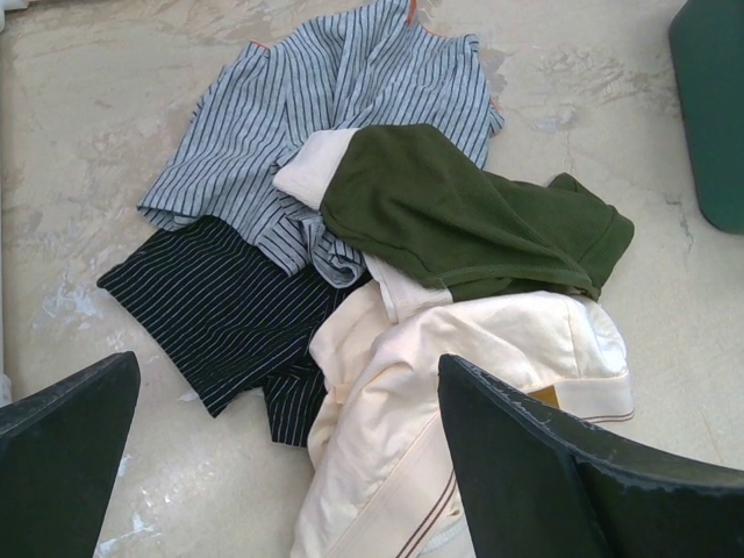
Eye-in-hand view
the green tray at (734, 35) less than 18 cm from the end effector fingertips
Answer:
no
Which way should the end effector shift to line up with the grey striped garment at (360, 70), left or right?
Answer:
right
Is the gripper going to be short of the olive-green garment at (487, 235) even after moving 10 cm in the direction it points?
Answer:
yes
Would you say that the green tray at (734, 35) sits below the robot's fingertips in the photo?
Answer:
no
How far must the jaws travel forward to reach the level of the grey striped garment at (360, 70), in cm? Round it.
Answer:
31 cm
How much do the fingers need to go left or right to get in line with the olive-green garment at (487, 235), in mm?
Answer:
114 mm to the right
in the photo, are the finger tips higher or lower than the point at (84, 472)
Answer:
higher
